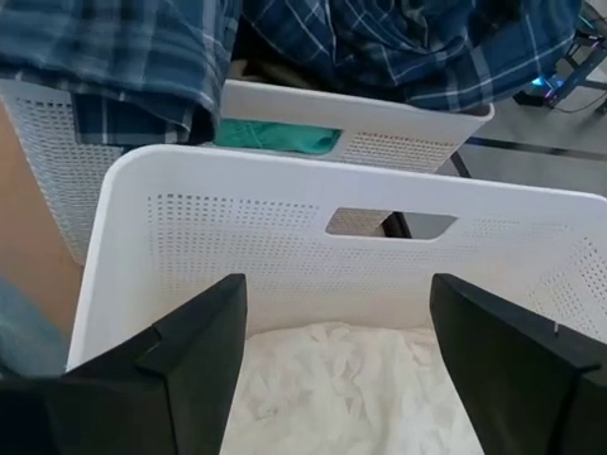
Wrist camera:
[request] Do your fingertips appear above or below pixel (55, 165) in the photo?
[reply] below
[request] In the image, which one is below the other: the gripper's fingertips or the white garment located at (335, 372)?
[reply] the white garment located at (335, 372)
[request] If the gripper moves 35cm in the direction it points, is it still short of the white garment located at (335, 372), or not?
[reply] no
